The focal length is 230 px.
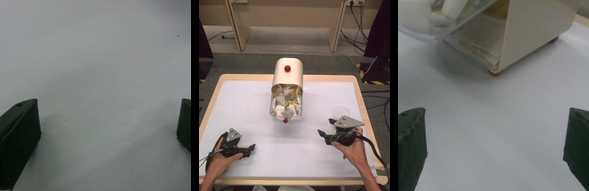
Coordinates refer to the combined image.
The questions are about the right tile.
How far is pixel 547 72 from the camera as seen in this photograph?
30.1cm

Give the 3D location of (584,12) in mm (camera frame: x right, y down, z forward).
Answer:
(751, -691, 2028)

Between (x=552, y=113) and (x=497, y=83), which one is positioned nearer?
(x=552, y=113)

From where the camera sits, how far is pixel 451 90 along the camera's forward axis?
0.851 ft

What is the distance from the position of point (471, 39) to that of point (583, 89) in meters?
0.145

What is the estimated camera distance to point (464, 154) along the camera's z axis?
20.5 cm

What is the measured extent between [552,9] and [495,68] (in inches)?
3.69

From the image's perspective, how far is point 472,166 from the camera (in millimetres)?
198

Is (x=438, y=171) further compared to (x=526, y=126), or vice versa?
(x=526, y=126)

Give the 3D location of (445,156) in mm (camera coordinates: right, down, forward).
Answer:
(-43, 54, 201)

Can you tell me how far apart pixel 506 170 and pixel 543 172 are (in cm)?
3.3

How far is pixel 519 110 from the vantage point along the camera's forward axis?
9.86 inches

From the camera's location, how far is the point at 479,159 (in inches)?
8.01

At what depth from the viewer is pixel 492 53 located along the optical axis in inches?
9.76

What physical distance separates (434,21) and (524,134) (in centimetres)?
13.3

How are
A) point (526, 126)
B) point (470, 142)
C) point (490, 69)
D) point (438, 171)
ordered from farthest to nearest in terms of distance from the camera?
point (490, 69), point (526, 126), point (470, 142), point (438, 171)

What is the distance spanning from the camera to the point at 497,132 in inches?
8.91

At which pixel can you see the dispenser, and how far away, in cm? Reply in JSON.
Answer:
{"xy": [537, 15], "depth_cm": 25.3}
